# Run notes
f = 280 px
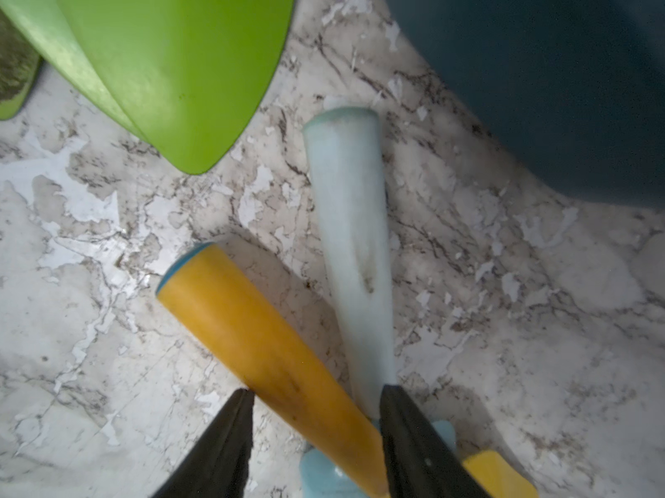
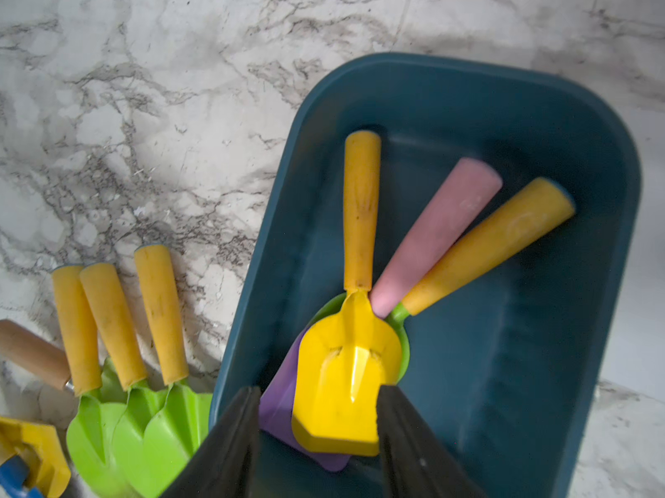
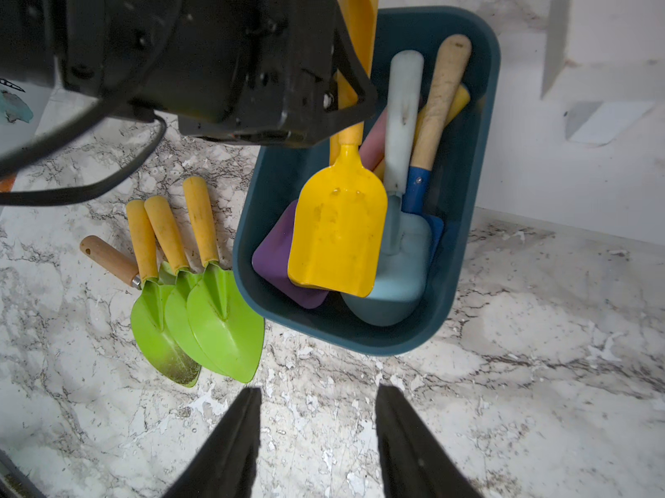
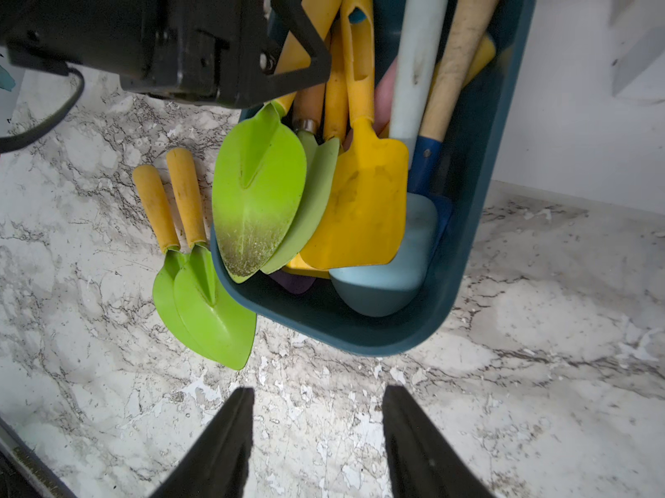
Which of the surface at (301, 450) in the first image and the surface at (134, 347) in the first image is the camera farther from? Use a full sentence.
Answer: Ranking the surface at (301, 450) in the first image and the surface at (134, 347) in the first image by depth, the farther comes out as the surface at (301, 450) in the first image.
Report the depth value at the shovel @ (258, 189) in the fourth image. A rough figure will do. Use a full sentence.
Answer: The camera is separated from the shovel @ (258, 189) in the fourth image by 16 centimeters.
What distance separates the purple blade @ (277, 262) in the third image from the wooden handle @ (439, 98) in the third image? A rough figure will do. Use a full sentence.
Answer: Between the purple blade @ (277, 262) in the third image and the wooden handle @ (439, 98) in the third image, the distance is 17 centimeters.
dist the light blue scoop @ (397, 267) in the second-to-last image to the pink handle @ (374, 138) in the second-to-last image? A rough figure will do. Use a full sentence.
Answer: The distance separating the light blue scoop @ (397, 267) in the second-to-last image and the pink handle @ (374, 138) in the second-to-last image is roughly 11 centimeters.
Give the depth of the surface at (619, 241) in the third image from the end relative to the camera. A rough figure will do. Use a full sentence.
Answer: Relative to the camera, the surface at (619, 241) in the third image from the end sits at a depth of 13 centimeters.
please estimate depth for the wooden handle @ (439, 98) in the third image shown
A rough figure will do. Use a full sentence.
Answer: The range from the camera to the wooden handle @ (439, 98) in the third image shown is 21 centimeters.
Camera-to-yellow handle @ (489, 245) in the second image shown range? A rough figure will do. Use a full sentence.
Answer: The yellow handle @ (489, 245) in the second image shown appears at a camera distance of 16 centimeters.
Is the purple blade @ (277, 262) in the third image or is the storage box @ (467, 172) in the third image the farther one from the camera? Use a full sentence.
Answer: Of the two, the purple blade @ (277, 262) in the third image and the storage box @ (467, 172) in the third image, the farther is the purple blade.
